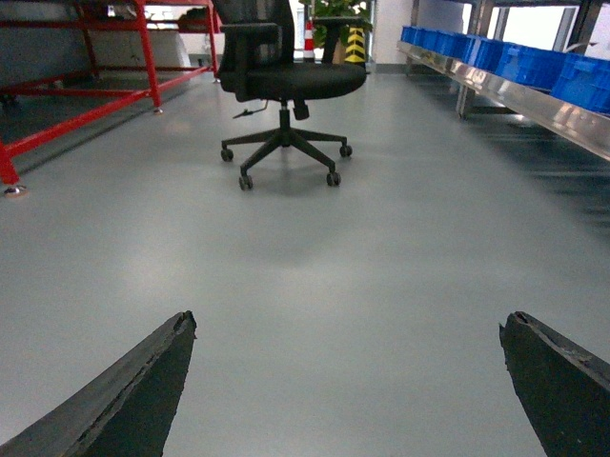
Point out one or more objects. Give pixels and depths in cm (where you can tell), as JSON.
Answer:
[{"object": "silver-grey metal rack", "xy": [534, 100], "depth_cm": 146.6}, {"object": "plastic bins", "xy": [534, 57], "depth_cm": 154.6}, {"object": "post", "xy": [353, 43]}]

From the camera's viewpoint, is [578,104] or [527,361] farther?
[578,104]

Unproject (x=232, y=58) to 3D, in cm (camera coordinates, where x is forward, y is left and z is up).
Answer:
(152.1, 32.3, 71.9)

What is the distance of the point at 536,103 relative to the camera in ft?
4.785

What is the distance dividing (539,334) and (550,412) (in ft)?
0.054

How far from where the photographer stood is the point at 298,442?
66.6cm

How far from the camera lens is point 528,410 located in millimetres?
90

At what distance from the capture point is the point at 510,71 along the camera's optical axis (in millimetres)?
1703

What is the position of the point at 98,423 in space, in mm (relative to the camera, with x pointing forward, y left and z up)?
(66, 37, -32)

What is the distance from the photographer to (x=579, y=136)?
47.97 inches

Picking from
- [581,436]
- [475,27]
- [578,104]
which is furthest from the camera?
[475,27]

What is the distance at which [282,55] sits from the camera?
174.7 centimetres

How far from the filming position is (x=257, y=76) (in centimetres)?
141.6

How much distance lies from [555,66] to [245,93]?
4.119 ft

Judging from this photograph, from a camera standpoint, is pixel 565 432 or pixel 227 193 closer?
pixel 565 432

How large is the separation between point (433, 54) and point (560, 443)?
312.8cm

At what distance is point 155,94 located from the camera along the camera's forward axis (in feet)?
8.500

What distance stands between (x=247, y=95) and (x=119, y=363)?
4.953 feet
